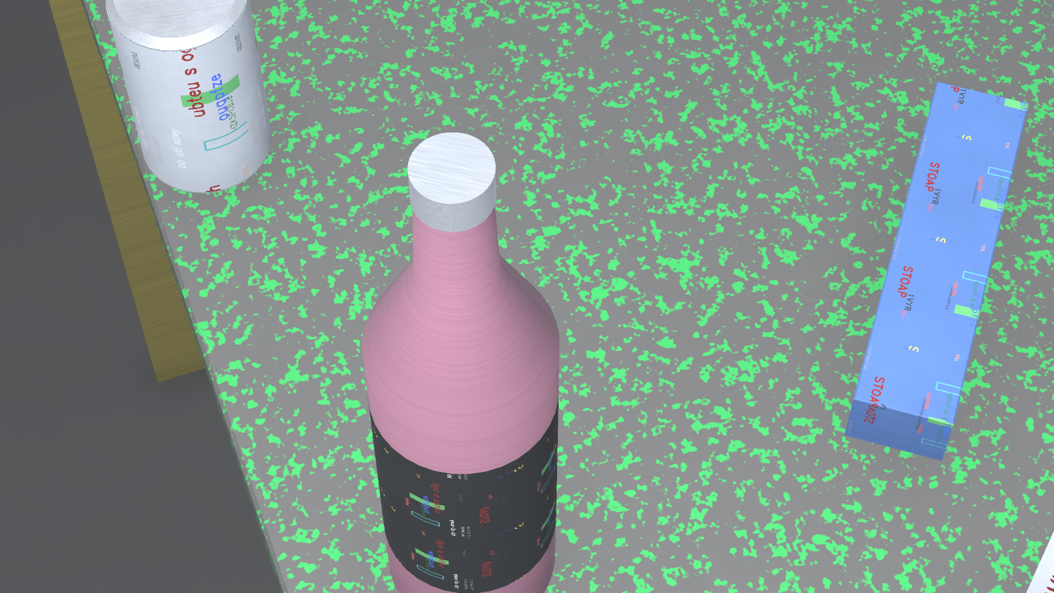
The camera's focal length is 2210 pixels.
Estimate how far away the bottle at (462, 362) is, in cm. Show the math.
True size ≈ 7.4 cm
Endpoints: (364, 362), (558, 362)
Size in pixels = 558 - 364 = 194 px
Distance from the camera = focal length × true size / size in pixels = 2210 × 7.4 / 194 = 84.3 cm
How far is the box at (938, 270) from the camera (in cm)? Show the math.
True size ≈ 4.6 cm
Endpoints: (890, 258), (986, 282)
Size in pixels = √((986 - 890)² + (282 - 258)²) = 99 px
Distance from the camera = focal length × true size / size in pixels = 2210 × 4.6 / 99 = 102.7 cm
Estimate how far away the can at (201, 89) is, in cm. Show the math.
True size ≈ 6.4 cm
Endpoints: (129, 101), (262, 79)
Size in pixels = √((262 - 129)² + (101 - 79)²) = 135 px
Distance from the camera = focal length × true size / size in pixels = 2210 × 6.4 / 135 = 104.8 cm
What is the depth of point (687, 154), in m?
1.12
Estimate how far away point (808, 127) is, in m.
1.14
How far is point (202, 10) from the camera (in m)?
1.02
